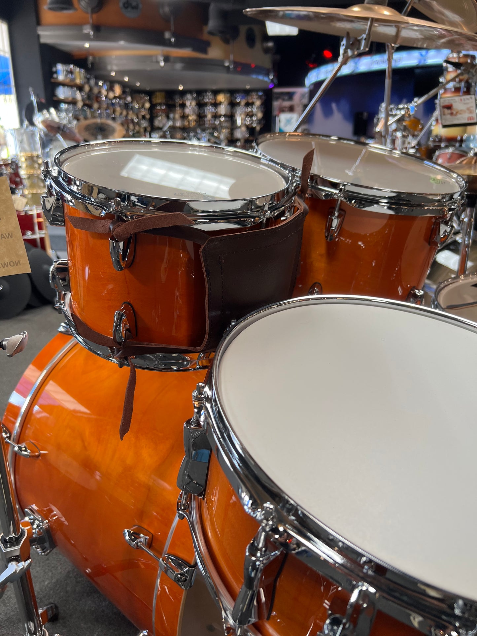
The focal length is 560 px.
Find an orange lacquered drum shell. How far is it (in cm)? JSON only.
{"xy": [364, 252], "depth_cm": 82.0}
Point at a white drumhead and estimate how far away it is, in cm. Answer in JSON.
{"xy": [172, 171], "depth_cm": 73.0}
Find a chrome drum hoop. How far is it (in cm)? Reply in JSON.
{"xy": [149, 203], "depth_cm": 57.9}
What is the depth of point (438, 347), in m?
0.58
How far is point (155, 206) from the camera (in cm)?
57.8
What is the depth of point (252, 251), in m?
0.60
